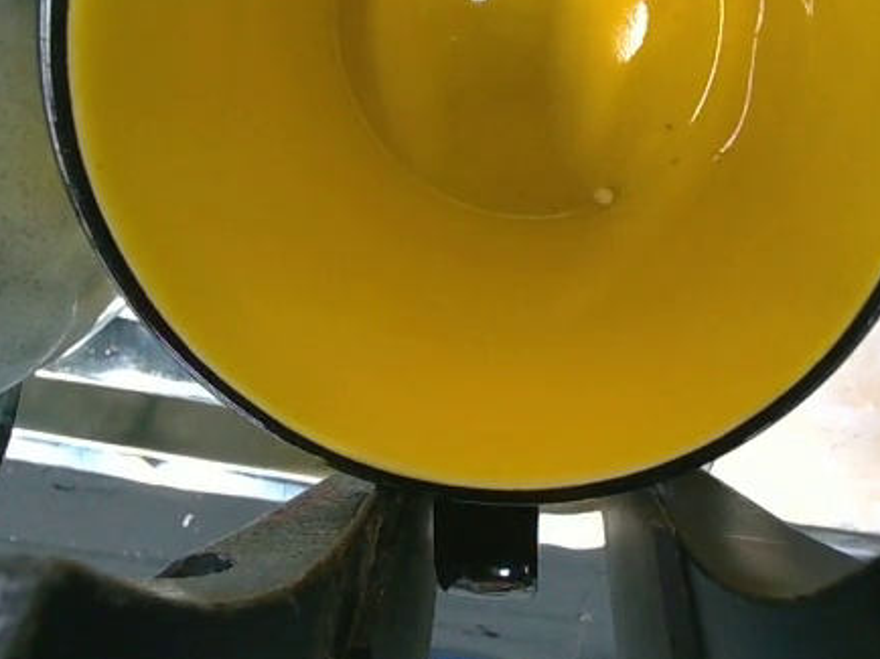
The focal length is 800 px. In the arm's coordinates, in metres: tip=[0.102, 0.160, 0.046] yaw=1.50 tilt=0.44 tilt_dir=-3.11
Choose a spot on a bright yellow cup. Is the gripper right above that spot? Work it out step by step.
Bright yellow cup: at (507, 147)
Where the gripper would land: (525, 414)
Offset right in the image ≈ -0.003 m
Offset up in the image ≈ 0.049 m
Image right, in the arm's axes = (cos(yaw), sin(yaw)) = (cos(1.50), sin(1.50)) = (0.071, 0.997)
Image up, in the arm's axes = (-sin(yaw), cos(yaw)) = (-0.997, 0.071)
Move = offset right * image right + offset up * image up = -0.003 * (0.071, 0.997) + 0.049 * (-0.997, 0.071) = (-0.049, 0.000) m
Target = tip + move = (0.102, 0.160) + (-0.049, 0.000) = (0.053, 0.160) m
Length of the move = sqrt((-0.049)^2 + 0.000^2) = 0.049 m
Lined up (within 0.02 m)? 0.049 >= 0.02, so no
